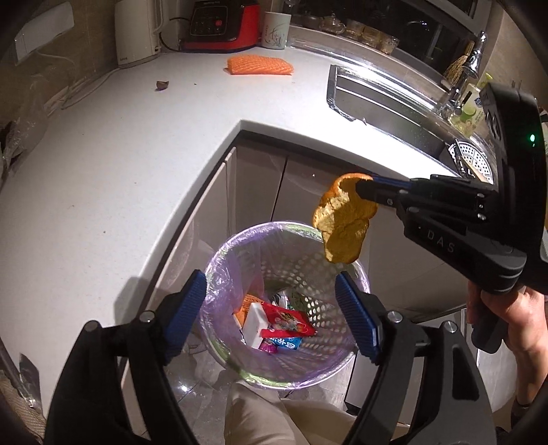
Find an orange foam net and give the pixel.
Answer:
(260, 65)

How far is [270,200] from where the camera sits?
1.294 ft

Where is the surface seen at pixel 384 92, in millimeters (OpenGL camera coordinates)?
(373, 427, -522)

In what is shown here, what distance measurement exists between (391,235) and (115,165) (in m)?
0.466

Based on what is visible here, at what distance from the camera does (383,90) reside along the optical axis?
518 millimetres

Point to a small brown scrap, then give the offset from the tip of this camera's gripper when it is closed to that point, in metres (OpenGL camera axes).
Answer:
[162,85], offset (-0.196, 0.285, -0.156)

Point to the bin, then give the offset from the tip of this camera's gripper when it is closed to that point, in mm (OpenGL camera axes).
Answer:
[240, 240], offset (-47, 8, -201)

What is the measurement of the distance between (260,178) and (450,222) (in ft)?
0.977

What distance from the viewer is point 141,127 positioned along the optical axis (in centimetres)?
22.9

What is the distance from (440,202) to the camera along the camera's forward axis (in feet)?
0.348

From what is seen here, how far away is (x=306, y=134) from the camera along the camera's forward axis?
252mm

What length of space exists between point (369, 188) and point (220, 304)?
25.2cm

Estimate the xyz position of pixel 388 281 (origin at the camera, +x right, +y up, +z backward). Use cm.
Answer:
(34.0, -16.8, -52.1)

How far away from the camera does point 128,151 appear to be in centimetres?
20.2

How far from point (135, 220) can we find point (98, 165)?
0.116 meters

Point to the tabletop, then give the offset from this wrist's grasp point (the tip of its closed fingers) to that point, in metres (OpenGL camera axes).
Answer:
[120, 154], offset (-0.181, 0.117, -0.068)

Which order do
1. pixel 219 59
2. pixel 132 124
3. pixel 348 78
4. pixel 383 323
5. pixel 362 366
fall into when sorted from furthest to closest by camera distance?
pixel 362 366 > pixel 348 78 > pixel 219 59 > pixel 132 124 > pixel 383 323

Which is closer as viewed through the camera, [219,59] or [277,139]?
[277,139]

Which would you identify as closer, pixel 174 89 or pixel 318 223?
pixel 318 223

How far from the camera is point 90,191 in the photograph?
6.59 inches

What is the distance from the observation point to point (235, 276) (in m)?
0.352
